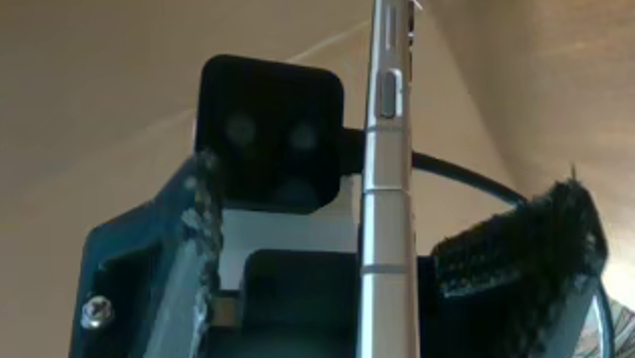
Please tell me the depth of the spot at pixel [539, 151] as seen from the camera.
The spot at pixel [539, 151] appears at a camera distance of 65.6 cm.

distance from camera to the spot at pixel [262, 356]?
The picture puts the spot at pixel [262, 356] at a depth of 15.9 cm.

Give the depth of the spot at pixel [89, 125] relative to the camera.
From the lens, the spot at pixel [89, 125] is about 85.0 cm away.

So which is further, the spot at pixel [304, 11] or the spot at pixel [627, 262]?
Comparing the spot at pixel [304, 11] with the spot at pixel [627, 262], the object at greater depth is the spot at pixel [304, 11].

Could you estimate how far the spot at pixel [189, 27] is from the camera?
Relative to the camera, the spot at pixel [189, 27] sits at a depth of 82.9 cm.

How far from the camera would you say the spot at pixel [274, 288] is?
The distance from the camera to the spot at pixel [274, 288] is 16.9 cm.

